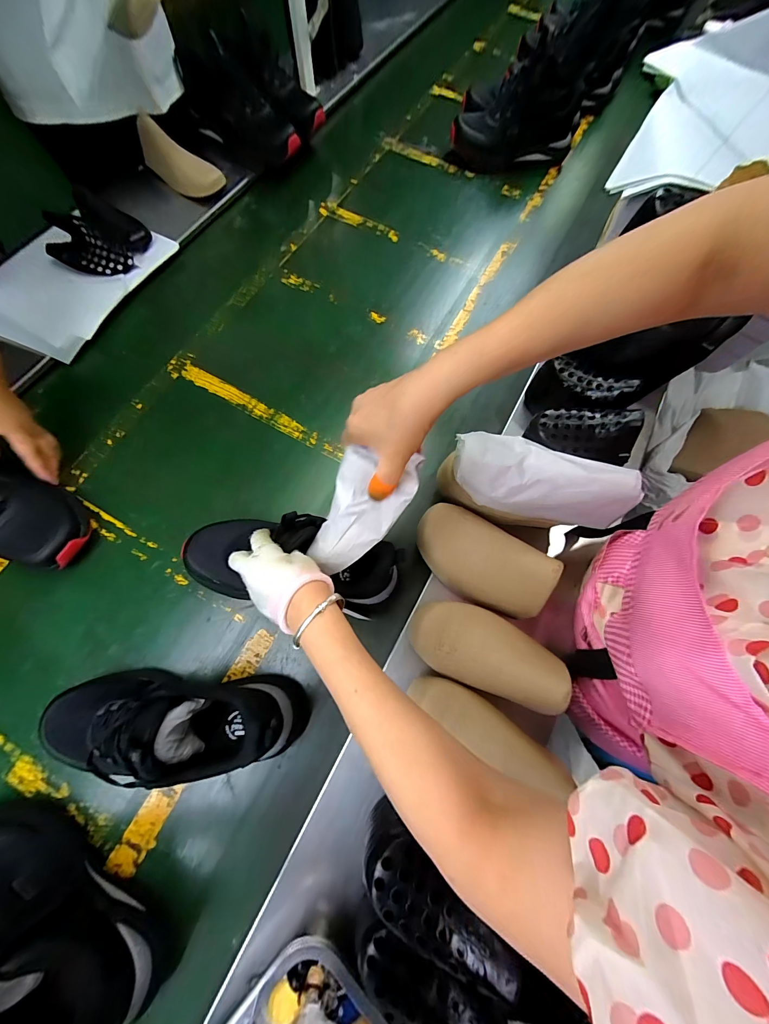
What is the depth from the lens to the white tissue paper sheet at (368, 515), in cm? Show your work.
Edges: (372, 453), (327, 575)
Real size parallel to the image plane: about 13.8 cm
Size in pixels = sqrt((372 - 327)^2 + (575 - 453)^2) = 130 px
Focal length: about 340 px
Depth = focal length * real size / size in pixels = 340 * 13.8 / 130 = 36.1 cm
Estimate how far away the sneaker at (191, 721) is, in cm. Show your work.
Edges: (40, 721), (301, 735)
Real size parallel to the image plane: about 31.0 cm
Size in pixels = sqrt((301 - 40)^2 + (735 - 721)^2) = 261 px
Depth = focal length * real size / size in pixels = 340 * 31.0 / 261 = 40.4 cm
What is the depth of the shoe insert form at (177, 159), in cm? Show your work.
Edges: (136, 120), (224, 187)
Real size parallel to the image plane: about 26.0 cm
Size in pixels = sqrt((224 - 136)^2 + (187 - 120)^2) = 111 px
Depth = focal length * real size / size in pixels = 340 * 26.0 / 111 = 79.6 cm
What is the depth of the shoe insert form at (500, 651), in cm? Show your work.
Edges: (411, 623), (571, 686)
Real size parallel to the image plane: about 21.8 cm
Size in pixels = sqrt((571 - 411)^2 + (686 - 623)^2) = 172 px
Depth = focal length * real size / size in pixels = 340 * 21.8 / 172 = 43.1 cm
